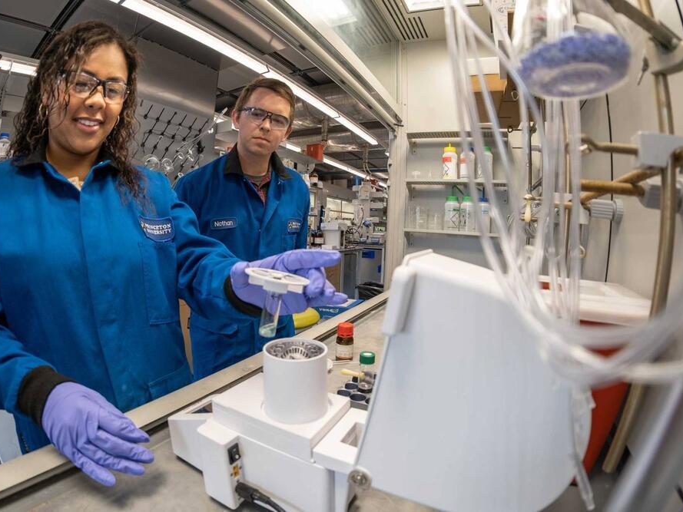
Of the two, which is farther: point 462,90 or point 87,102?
point 87,102

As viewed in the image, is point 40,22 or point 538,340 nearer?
point 538,340

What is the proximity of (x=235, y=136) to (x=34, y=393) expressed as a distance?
188 inches

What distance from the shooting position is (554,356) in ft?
0.91

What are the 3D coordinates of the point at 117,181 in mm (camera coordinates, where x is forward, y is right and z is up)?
(978, -633, 211)

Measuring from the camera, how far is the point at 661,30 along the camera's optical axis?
13.6 inches

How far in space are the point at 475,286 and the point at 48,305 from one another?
3.13 ft

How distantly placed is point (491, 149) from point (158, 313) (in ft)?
7.92

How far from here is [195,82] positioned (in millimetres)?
3134

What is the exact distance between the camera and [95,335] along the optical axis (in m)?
0.87

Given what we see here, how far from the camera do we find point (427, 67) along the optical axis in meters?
2.81

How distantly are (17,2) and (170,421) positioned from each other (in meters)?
3.45

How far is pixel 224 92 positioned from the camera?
14.0 feet

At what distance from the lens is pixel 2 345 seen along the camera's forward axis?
699 mm

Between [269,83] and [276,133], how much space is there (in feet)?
0.72

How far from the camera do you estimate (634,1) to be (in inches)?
18.5

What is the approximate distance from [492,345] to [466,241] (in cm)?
256

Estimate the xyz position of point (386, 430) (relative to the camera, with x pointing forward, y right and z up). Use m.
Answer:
(0.42, 0.06, -0.21)

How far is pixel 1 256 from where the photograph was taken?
0.78 meters

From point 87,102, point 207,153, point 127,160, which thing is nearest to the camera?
point 87,102

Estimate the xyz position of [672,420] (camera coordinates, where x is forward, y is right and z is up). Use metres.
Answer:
(0.26, 0.25, -0.12)

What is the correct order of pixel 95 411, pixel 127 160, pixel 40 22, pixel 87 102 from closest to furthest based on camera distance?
1. pixel 95 411
2. pixel 87 102
3. pixel 127 160
4. pixel 40 22
